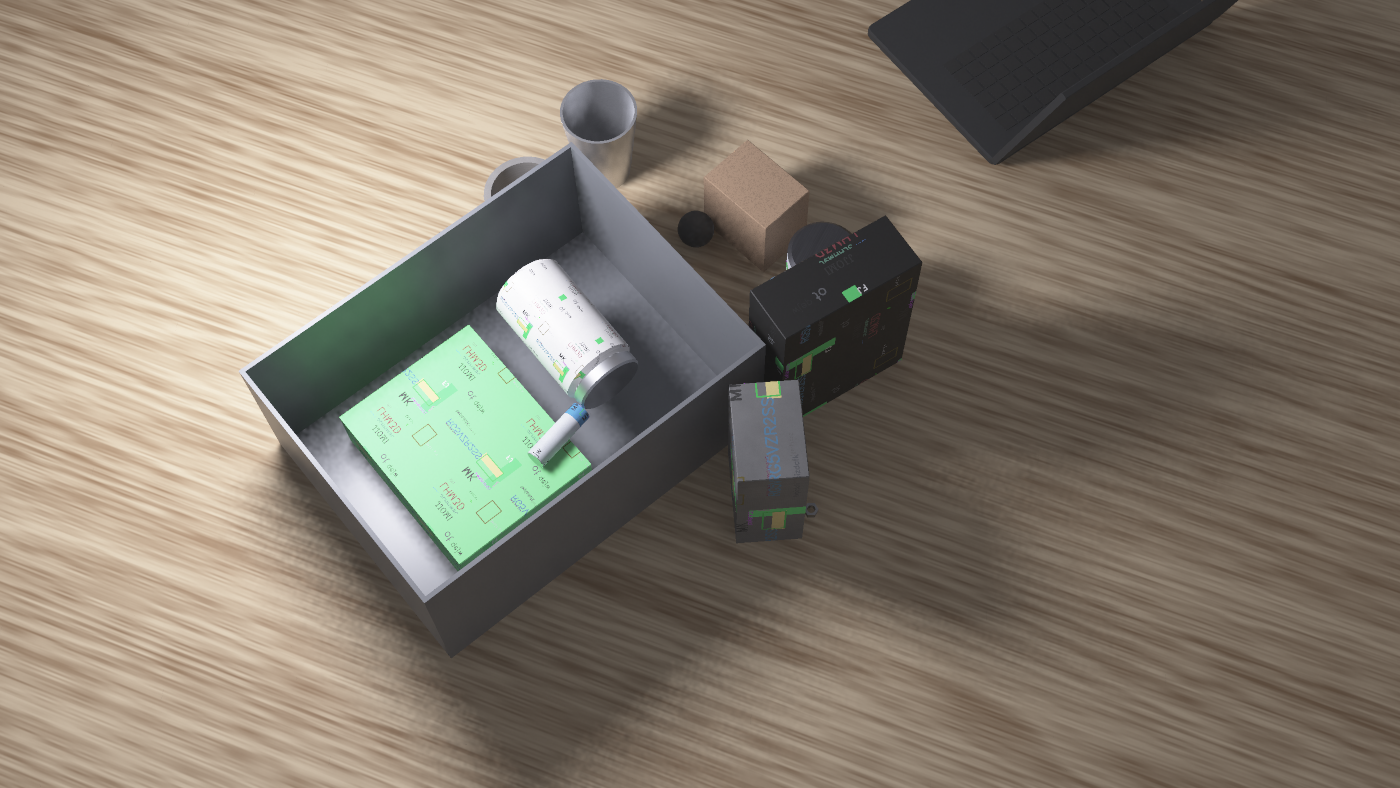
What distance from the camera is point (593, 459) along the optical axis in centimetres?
176.6

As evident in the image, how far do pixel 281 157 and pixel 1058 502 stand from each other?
93.3 cm

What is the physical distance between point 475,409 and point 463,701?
0.948 feet

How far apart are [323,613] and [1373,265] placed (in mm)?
1167

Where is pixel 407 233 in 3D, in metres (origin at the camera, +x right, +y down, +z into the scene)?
(-0.321, -0.176, 1.887)

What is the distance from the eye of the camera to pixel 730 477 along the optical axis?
68.90 inches

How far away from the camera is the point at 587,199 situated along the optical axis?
1.794 m

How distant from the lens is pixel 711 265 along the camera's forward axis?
6.123 feet

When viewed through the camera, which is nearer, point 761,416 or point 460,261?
point 761,416

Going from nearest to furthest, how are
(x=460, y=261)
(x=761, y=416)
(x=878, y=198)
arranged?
(x=761, y=416) → (x=460, y=261) → (x=878, y=198)

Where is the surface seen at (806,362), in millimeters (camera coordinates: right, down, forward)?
(103, -31, 1668)

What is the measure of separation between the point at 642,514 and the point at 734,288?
0.910 feet

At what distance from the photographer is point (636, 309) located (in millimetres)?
1841

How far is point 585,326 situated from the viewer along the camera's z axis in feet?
5.521

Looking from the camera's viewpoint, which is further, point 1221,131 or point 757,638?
point 1221,131

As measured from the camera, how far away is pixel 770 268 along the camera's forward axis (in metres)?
1.864

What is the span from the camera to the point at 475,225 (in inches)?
67.61
